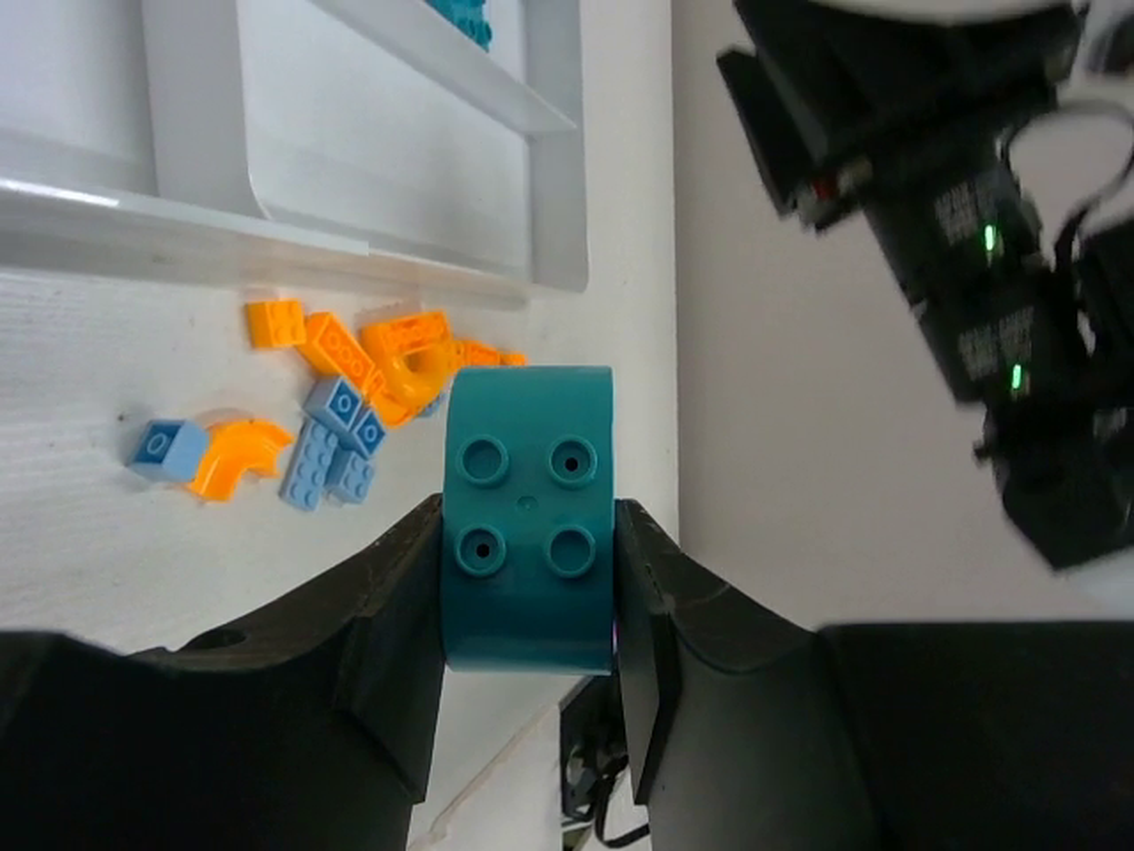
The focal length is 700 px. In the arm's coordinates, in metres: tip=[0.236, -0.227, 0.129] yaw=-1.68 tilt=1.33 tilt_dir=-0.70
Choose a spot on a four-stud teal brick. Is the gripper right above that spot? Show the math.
Four-stud teal brick: at (528, 515)
Where the gripper would land: (145, 502)
Gap right in the picture: about -0.021 m, after correcting for the viewing angle (in raw pixels, the point is right of the landing spot)
Gap up in the picture: about 0.001 m
Picture right, in the arm's axes = (cos(yaw), sin(yaw)) = (cos(-1.68), sin(-1.68)) = (-0.109, -0.994)
Picture up, in the arm's axes = (-sin(yaw), cos(yaw)) = (0.994, -0.109)
Move = gap right * picture right + gap up * picture up = -0.021 * (-0.109, -0.994) + 0.001 * (0.994, -0.109) = (0.003, 0.021) m
Goal = tip + move = (0.236, -0.227) + (0.003, 0.021) = (0.239, -0.206) m
Distance to move = sqrt(0.003^2 + 0.021^2) = 0.021 m
Lined up (within 0.02 m)? 0.021 >= 0.02, so no
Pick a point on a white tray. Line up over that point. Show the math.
White tray: at (555, 197)
Where the gripper would land: (145, 502)
Gap right in the picture: about 0.244 m
Gap up in the picture: about 0.178 m
Picture right, in the arm's axes = (cos(yaw), sin(yaw)) = (cos(-1.68), sin(-1.68)) = (-0.109, -0.994)
Picture up, in the arm's axes = (-sin(yaw), cos(yaw)) = (0.994, -0.109)
Move = gap right * picture right + gap up * picture up = 0.244 * (-0.109, -0.994) + 0.178 * (0.994, -0.109) = (0.150, -0.262) m
Goal = tip + move = (0.236, -0.227) + (0.150, -0.262) = (0.386, -0.489) m
Distance to move = sqrt(0.150^2 + (-0.262)^2) = 0.302 m
Lined up before moving (within 0.02 m)? 0.302 >= 0.02, so no
